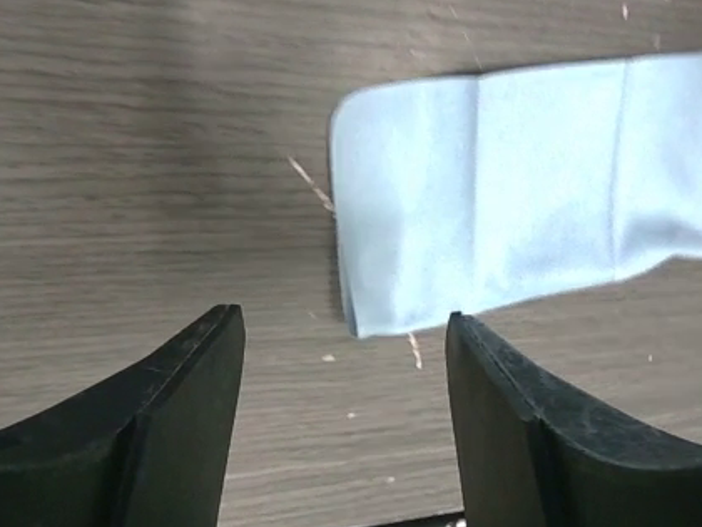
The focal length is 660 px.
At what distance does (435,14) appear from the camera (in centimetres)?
16.1

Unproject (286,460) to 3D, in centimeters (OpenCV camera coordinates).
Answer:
(-2.0, 6.0, 20.1)

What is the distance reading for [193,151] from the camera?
155mm

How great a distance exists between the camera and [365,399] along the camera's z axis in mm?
202

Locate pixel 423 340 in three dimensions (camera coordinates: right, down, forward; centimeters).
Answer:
(2.2, 2.3, 20.0)

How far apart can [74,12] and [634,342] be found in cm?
20.2

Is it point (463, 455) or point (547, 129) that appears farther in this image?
point (547, 129)

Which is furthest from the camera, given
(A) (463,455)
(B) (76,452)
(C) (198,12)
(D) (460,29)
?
(D) (460,29)

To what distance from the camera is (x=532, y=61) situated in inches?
6.89

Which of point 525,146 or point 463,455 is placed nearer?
point 463,455

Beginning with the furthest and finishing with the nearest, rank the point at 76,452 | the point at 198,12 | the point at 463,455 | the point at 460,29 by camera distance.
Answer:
the point at 460,29 → the point at 198,12 → the point at 463,455 → the point at 76,452

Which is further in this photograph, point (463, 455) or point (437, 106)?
point (437, 106)

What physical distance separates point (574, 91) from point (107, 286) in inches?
5.34

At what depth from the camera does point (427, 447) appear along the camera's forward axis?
219 millimetres

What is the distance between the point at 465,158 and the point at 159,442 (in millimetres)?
122

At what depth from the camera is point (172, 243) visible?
0.162 meters

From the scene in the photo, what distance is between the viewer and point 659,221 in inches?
8.30

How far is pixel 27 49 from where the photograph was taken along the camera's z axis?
135mm

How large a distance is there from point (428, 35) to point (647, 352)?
0.145 m

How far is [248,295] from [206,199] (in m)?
0.029

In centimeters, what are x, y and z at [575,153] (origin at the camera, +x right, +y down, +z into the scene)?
(6.6, -3.2, 19.0)

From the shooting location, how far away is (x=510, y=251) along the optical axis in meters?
0.195

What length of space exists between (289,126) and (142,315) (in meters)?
0.061
